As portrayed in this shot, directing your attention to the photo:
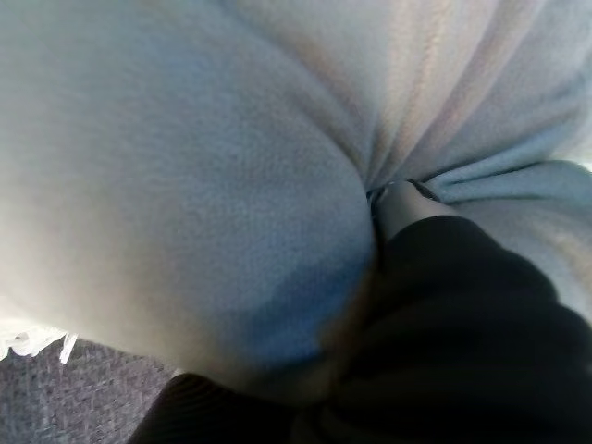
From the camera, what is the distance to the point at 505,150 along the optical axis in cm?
10.3

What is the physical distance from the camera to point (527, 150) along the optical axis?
4.07 inches

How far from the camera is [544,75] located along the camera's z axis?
3.79 inches

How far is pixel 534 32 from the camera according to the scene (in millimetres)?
91

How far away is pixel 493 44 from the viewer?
89mm

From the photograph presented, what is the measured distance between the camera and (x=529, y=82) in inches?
3.78

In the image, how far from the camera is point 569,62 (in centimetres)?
9.5

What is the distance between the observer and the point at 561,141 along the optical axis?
0.104m
